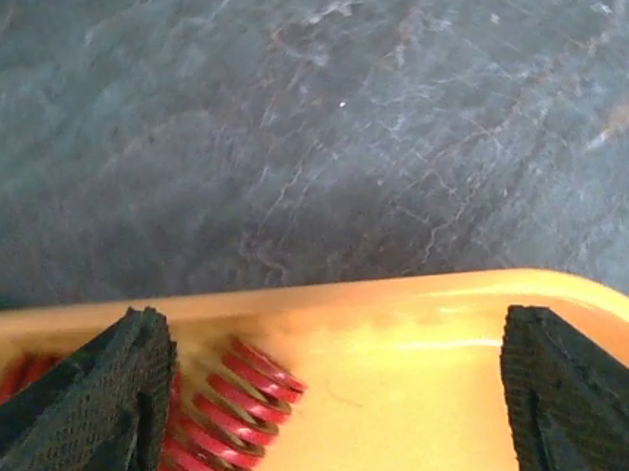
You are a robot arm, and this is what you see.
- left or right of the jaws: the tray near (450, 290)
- Right
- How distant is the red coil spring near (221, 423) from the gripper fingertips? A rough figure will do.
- Around 0.10 metres
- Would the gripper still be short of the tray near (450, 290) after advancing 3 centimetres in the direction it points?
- Yes
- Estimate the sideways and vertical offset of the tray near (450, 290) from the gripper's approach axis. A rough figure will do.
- 0.03 metres right, then 0.03 metres down
